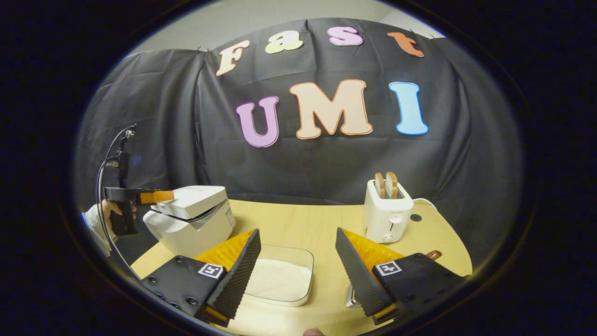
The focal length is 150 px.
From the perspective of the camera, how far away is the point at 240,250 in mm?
96

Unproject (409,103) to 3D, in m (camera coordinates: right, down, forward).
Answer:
(0.534, -0.372, 0.507)

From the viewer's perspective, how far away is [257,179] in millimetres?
873

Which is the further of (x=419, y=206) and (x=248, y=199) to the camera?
(x=248, y=199)

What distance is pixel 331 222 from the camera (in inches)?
21.58

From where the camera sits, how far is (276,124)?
73.5 cm

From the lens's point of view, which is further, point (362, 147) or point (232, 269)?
point (362, 147)

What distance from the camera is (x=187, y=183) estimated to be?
847mm

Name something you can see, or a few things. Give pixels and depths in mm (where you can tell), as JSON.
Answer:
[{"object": "white toaster", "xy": [387, 213], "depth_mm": 345}, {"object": "cooker", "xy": [191, 219]}, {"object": "wooden table", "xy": [303, 223], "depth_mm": 561}]

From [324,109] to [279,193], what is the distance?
1.895 ft

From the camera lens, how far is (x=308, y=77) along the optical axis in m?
0.607

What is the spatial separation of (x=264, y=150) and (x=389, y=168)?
2.168 feet

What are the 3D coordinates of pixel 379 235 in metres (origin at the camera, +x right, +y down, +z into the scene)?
(0.246, 0.221, 0.374)

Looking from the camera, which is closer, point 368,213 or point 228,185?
point 368,213

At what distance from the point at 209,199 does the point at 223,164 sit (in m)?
0.550

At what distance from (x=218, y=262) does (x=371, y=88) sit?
0.812 metres

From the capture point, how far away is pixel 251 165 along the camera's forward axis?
855mm

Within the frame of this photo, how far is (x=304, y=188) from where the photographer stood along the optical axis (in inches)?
32.10
